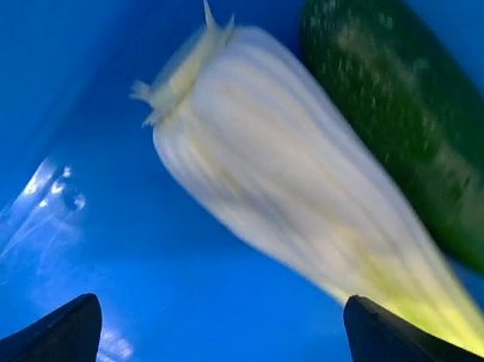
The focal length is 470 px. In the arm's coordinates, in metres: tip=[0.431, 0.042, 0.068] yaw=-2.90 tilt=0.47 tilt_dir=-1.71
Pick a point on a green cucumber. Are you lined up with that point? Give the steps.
Green cucumber: at (394, 83)
Where the gripper would land: (202, 243)
Gap right in the picture ≈ 0.055 m
Gap up in the picture ≈ 0.069 m
Picture right, in the arm's axes = (cos(yaw), sin(yaw)) = (cos(-2.90), sin(-2.90)) = (-0.971, -0.239)
Picture up, in the arm's axes = (-sin(yaw), cos(yaw)) = (0.239, -0.971)
Move = gap right * picture right + gap up * picture up = 0.055 * (-0.971, -0.239) + 0.069 * (0.239, -0.971) = (-0.037, -0.080) m
New position = tip + move = (0.431, 0.042) + (-0.037, -0.080) = (0.394, -0.038) m
Length of the move = sqrt((-0.037)^2 + (-0.080)^2) = 0.088 m
Lined up (within 0.02 m)? 0.088 >= 0.02, so no
